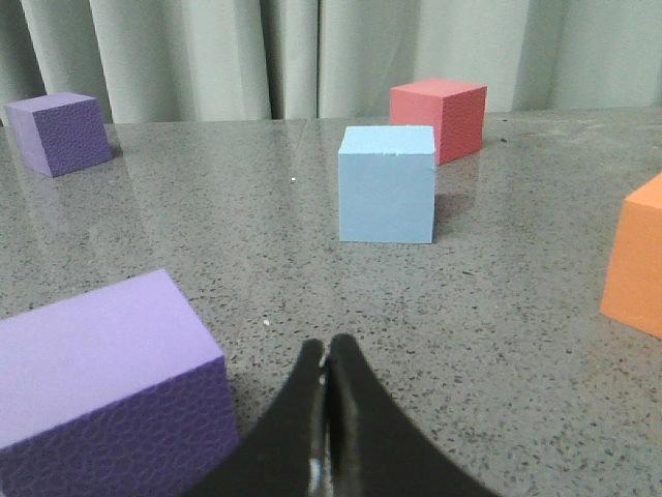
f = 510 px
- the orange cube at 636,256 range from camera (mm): 232
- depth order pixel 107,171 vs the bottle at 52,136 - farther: Not found
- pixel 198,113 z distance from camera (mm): 636
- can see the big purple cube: Yep
